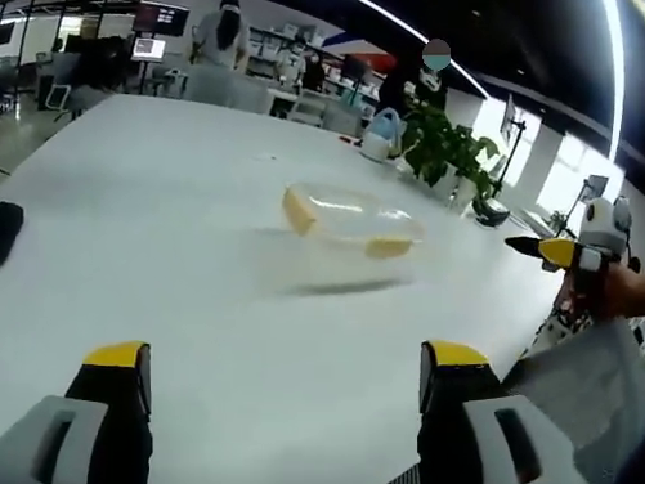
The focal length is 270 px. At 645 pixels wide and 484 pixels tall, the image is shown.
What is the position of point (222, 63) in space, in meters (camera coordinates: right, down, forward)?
(-0.822, -1.492, 1.823)

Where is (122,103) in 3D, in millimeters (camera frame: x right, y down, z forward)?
(-645, -442, 626)

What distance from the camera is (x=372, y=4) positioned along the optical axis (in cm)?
327.8

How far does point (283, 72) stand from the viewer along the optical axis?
3499 millimetres

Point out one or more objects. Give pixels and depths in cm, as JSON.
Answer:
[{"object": "white table", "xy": [149, 242], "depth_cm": 23.2}]

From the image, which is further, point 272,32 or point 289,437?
point 272,32

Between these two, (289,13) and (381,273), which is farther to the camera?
(289,13)

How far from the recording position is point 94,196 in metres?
0.245

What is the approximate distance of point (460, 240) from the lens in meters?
0.562

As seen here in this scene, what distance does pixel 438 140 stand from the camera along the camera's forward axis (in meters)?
0.755

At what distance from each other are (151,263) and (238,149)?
15.97 inches

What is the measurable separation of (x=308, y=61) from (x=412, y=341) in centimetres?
468.4

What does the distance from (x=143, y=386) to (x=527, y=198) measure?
538.3 cm

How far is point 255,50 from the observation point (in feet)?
12.684

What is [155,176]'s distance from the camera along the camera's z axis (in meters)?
0.336

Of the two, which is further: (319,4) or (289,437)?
(319,4)

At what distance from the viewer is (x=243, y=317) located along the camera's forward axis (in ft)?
0.687

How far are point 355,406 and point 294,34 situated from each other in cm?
543.2
